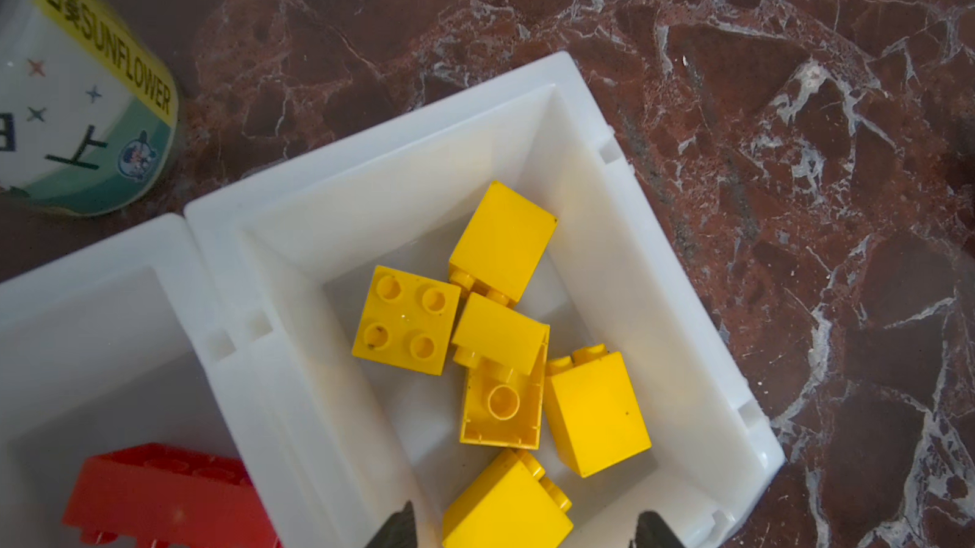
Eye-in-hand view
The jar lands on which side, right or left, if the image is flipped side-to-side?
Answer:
right
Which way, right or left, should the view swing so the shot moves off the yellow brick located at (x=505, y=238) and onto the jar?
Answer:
left
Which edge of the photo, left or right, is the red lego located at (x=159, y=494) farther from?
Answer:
right
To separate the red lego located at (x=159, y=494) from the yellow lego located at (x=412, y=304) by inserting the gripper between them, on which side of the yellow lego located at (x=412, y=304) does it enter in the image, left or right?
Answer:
left
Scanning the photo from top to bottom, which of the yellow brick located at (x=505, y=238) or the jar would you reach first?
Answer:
the jar
